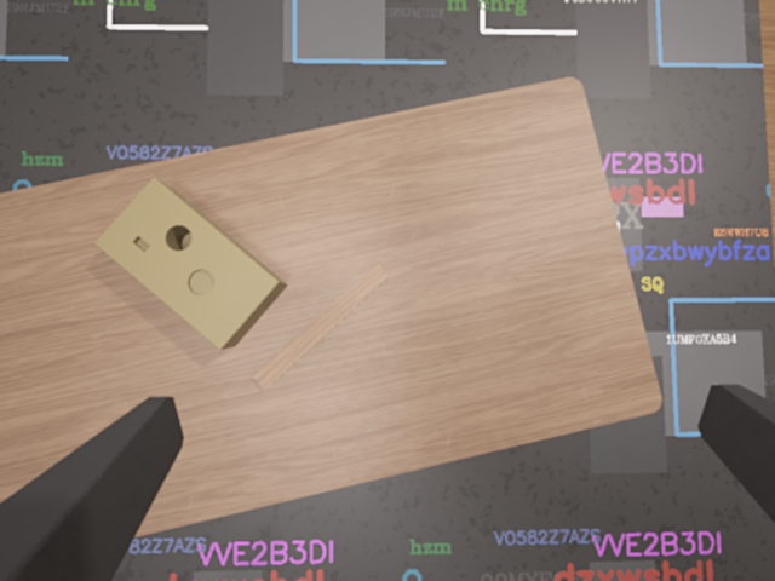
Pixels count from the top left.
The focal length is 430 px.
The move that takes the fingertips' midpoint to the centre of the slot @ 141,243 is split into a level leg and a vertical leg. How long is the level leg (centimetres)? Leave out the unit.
16

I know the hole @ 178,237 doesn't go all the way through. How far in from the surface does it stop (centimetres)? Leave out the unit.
2

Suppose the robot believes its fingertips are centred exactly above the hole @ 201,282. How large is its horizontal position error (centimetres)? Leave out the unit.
12

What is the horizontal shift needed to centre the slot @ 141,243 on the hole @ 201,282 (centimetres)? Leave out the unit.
4

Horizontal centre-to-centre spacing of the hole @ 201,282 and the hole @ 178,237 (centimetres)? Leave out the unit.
3

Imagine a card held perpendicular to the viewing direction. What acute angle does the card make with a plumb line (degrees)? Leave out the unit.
86

